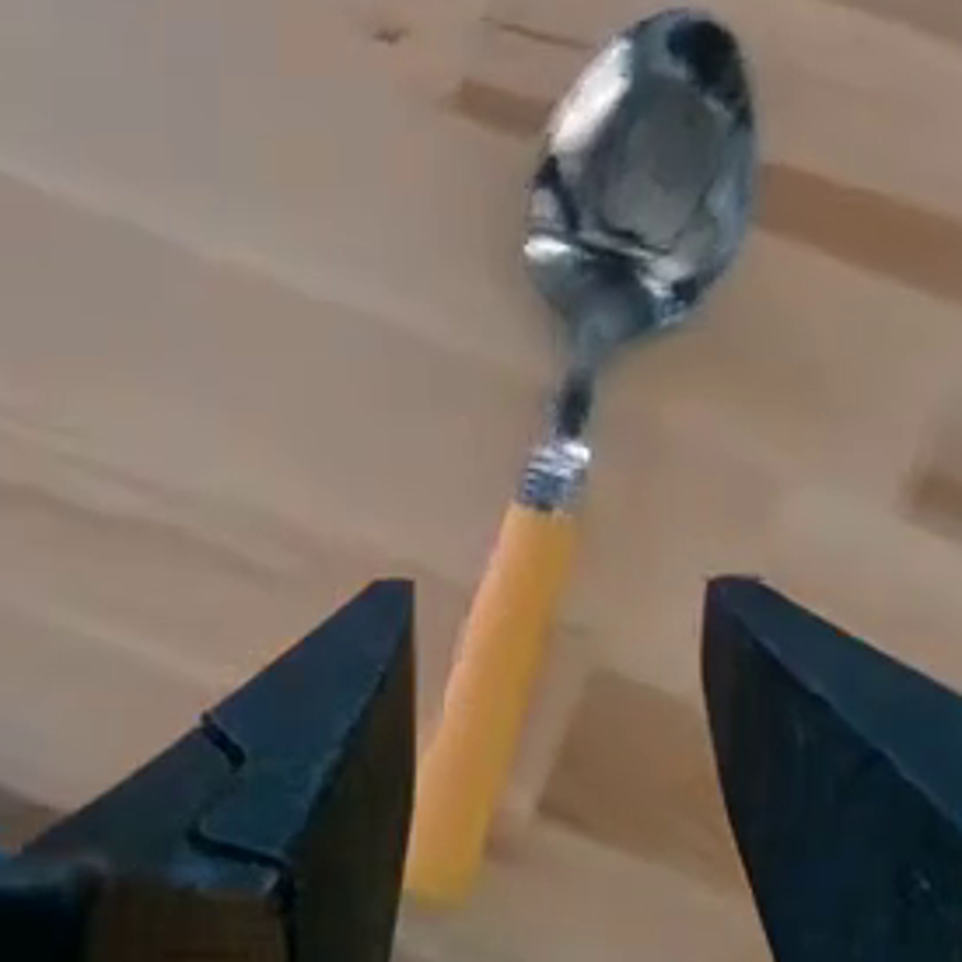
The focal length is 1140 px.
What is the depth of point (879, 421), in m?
0.23
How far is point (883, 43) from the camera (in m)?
0.21
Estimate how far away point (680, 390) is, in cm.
22.9
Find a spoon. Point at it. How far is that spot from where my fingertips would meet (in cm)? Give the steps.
Where the fingertips would meet: at (576, 624), depth: about 10.9 cm
Spoon: at (641, 187), depth: about 20.4 cm
Ahead = object depth - fingertip depth = 20.4 - 10.9 = 9.5 cm
Right of the fingertips: about 2.1 cm
Down from the fingertips: about -6.2 cm
Straight-line distance = sqrt(ahead^2 + right^2 + down^2) = sqrt(9.5^2 + 2.1^2 + (-6.2)^2) = 11.5 cm
